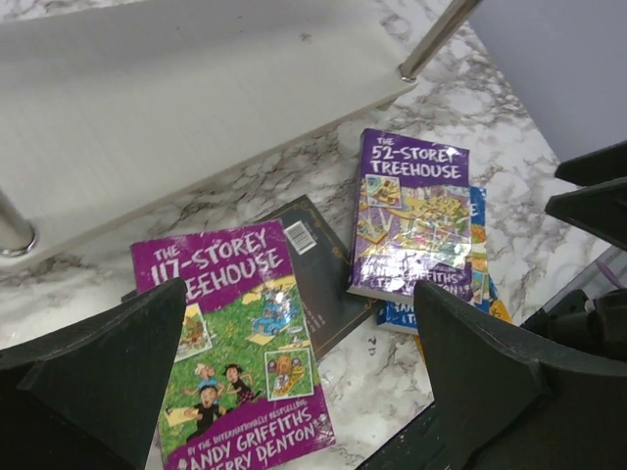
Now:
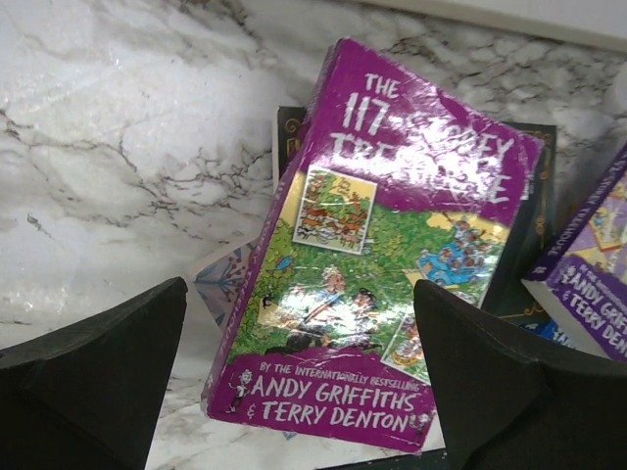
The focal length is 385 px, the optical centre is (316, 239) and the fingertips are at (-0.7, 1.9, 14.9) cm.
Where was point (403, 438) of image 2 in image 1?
[318, 440]
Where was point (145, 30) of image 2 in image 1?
[22, 306]
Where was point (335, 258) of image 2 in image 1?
[197, 359]
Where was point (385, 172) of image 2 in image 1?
[198, 294]
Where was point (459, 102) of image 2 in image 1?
[218, 230]
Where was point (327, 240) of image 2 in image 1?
[186, 352]
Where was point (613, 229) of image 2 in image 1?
[375, 227]
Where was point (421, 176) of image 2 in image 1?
[222, 281]
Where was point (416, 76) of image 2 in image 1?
[182, 236]
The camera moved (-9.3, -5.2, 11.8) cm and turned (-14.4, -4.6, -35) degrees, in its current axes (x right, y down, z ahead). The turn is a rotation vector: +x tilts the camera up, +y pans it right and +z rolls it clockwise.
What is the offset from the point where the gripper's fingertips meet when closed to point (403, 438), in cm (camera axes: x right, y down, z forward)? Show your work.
Same point in image 1: (318, 440)
Lens distortion: small
With the camera's turn undone = (318, 440) rotated by (14.4, 4.6, 35) degrees = (268, 311)
Disparity in x = 268 - 403 = -135 px
Pixels from centre = 268 - 316 = -48 px
Depth = (focal length * move right - pixels from centre * move ahead) / disparity = (385 * (-9.3) - (-48) * 11.8) / (-135) = (-3580.5 - (-566.4)) / (-135) = -3014.1 / (-135) = 22.3 cm
Right of the camera = (x - centre x) * depth / focal length = (403 - 316) * 22.3 / 385 = 5.0 cm
Down from the camera = (y - centre y) * depth / focal length = (438 - 239) * 22.3 / 385 = 11.5 cm
Offset = (right, down, depth) - fingertips = (5.0, 11.5, 22.3) - (-0.7, 1.9, 14.9) = (5.7, 9.6, 7.4) cm
Is that point where the fingertips would close? no
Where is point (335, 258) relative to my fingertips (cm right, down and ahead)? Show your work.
Same point in image 1: (197, 359)
Lens distortion: small
With the camera's turn undone = (197, 359) rotated by (14.4, 4.6, 35) degrees = (214, 187)
Disparity in x = 214 - 335 = -121 px
Pixels from centre = 214 - 316 = -102 px
Depth = (focal length * move right - pixels from centre * move ahead) / disparity = (385 * (-9.3) - (-102) * 11.8) / (-121) = (-3580.5 - (-1203.6)) / (-121) = -2376.9 / (-121) = 19.6 cm
Right of the camera = (x - centre x) * depth / focal length = (335 - 316) * 19.6 / 385 = 1.0 cm
Down from the camera = (y - centre y) * depth / focal length = (258 - 239) * 19.6 / 385 = 1.0 cm
Offset = (right, down, depth) - fingertips = (1.0, 1.0, 19.6) - (-0.7, 1.9, 14.9) = (1.7, -0.9, 4.7) cm
Is that point where the fingertips would close? no
